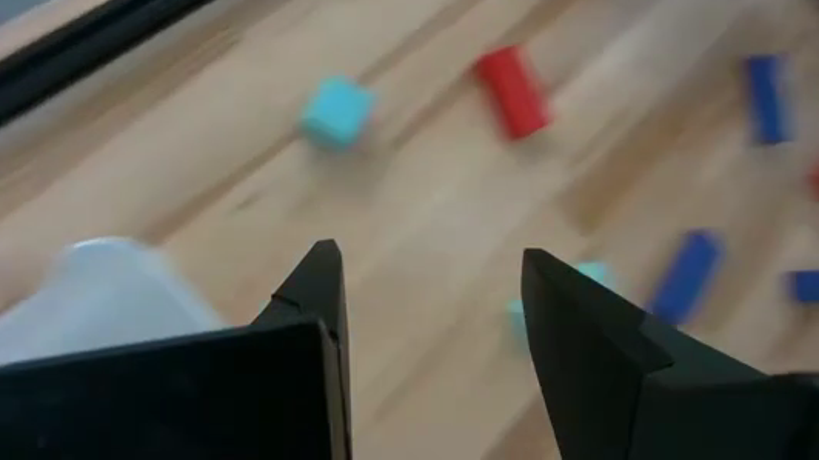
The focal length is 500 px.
**Question:** If this image were projected onto a thin translucent screen, which side of the red block @ (x=504, y=73) would the blue block @ (x=693, y=268) seem to be on, left or right, to someone standing behind the screen? Return JSON.
**Answer:** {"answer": "left"}

**Question:** If the arms must not cross, with one working from the image's left and the other from its right, which object goes to the left arm, the red block @ (x=504, y=73) or the blue block @ (x=693, y=268)? Return JSON.
**Answer:** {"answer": "the red block"}

**Question:** If you rotated this photo by 180 degrees, would the blue block @ (x=693, y=268) be the higher of the two, compared with the red block @ (x=504, y=73)? Return JSON.
**Answer:** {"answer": "yes"}

